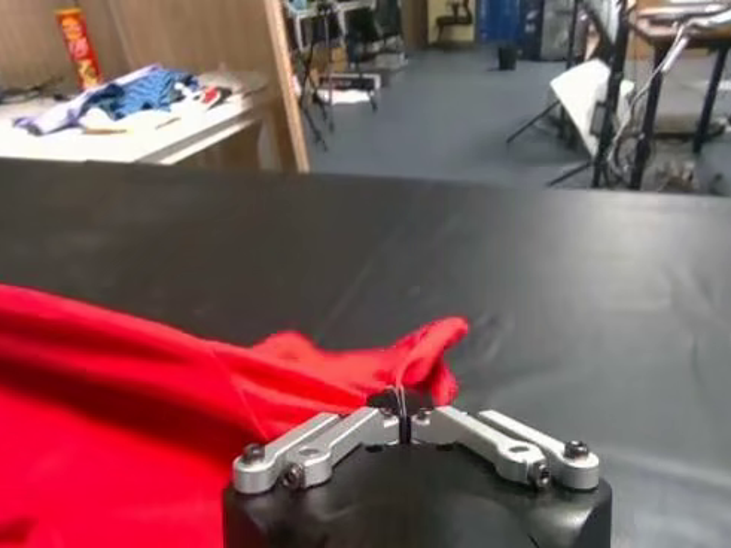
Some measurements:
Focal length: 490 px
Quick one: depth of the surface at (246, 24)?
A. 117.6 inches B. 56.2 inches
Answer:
B. 56.2 inches
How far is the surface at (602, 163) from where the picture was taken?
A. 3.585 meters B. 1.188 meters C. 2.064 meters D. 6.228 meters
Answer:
C. 2.064 meters
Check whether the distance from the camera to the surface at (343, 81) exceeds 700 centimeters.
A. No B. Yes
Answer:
A. No
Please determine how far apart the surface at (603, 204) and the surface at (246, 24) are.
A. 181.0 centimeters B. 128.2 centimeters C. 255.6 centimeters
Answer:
B. 128.2 centimeters
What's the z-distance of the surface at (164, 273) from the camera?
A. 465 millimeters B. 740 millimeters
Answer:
A. 465 millimeters
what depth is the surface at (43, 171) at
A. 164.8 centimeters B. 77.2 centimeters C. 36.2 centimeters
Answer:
B. 77.2 centimeters
